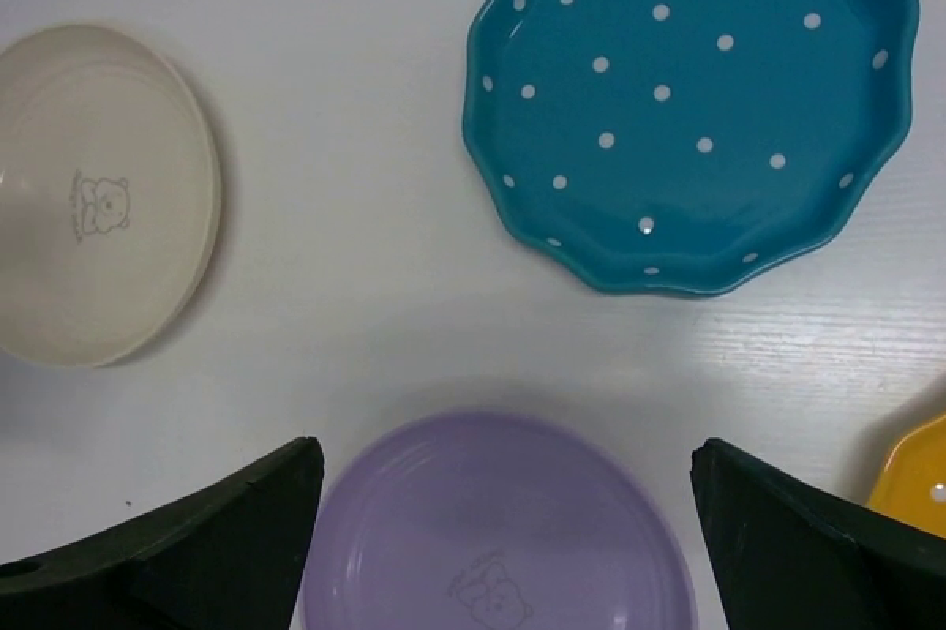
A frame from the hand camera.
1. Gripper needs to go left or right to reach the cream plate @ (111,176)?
Left!
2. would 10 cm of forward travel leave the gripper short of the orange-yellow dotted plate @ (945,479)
no
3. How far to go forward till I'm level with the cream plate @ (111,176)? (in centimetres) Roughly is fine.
The cream plate @ (111,176) is 25 cm ahead.
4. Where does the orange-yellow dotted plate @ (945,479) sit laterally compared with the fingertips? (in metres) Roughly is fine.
About 0.19 m to the right, I think.
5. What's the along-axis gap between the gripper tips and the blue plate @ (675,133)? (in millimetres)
Estimated 187 mm.
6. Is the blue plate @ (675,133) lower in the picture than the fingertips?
No.
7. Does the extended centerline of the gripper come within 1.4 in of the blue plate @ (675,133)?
no
